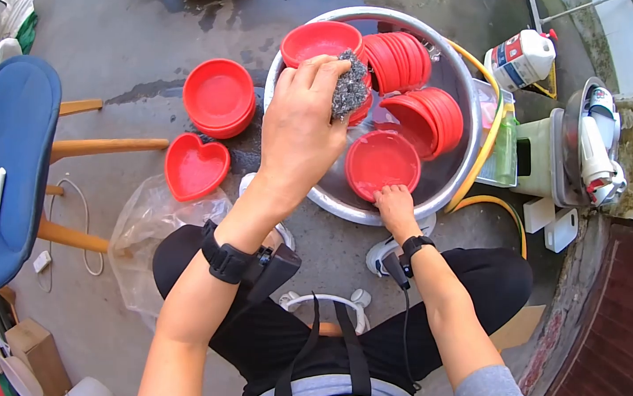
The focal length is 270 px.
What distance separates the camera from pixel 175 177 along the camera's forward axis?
66.8 cm

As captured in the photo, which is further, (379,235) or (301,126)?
(379,235)

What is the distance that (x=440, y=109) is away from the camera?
572 millimetres

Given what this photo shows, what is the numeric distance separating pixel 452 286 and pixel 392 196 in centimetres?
25.6

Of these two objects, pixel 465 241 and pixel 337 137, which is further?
pixel 465 241

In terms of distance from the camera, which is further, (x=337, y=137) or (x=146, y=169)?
(x=146, y=169)

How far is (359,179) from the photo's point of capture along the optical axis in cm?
63.0

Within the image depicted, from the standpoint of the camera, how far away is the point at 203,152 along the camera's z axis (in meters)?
0.68

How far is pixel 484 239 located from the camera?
793 millimetres

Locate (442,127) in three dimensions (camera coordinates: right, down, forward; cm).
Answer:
(29.2, -16.3, 56.9)

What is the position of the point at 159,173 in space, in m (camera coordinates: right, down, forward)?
(-0.465, -0.072, 0.708)

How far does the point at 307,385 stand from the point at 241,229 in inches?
12.09

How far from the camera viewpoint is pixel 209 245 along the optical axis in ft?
0.82

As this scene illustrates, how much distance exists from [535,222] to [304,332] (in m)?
0.87

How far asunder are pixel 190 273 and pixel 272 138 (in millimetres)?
156

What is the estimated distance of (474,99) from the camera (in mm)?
596

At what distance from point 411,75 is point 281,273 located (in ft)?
1.82

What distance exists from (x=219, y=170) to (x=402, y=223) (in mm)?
475

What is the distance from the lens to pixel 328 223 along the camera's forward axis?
0.76 m

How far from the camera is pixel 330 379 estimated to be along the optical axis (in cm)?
36.9

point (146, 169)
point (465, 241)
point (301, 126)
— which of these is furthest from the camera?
point (465, 241)

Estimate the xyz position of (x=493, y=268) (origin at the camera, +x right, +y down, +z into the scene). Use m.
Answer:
(0.270, 0.106, 0.340)

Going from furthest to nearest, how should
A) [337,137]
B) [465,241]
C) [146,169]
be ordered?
[465,241] > [146,169] > [337,137]
